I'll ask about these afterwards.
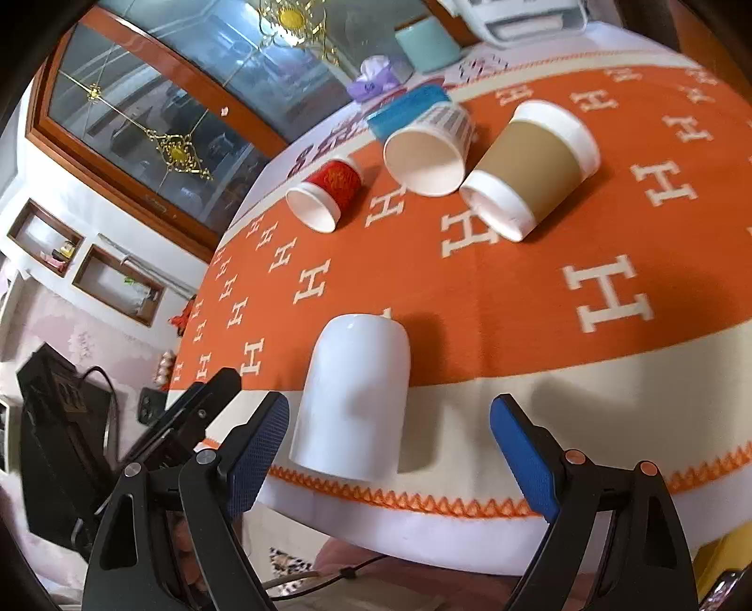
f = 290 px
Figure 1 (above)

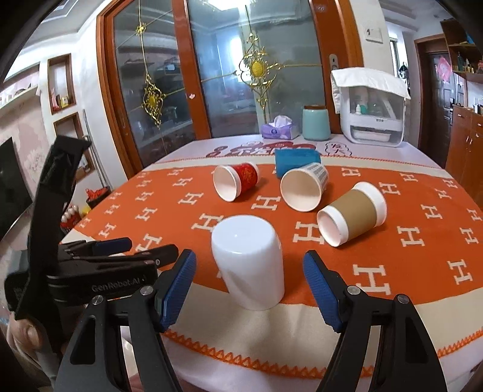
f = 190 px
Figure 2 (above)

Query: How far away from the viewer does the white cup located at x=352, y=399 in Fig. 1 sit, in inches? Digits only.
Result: 5.7
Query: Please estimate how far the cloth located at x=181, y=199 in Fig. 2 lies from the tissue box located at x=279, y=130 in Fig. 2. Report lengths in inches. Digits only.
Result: 19.7
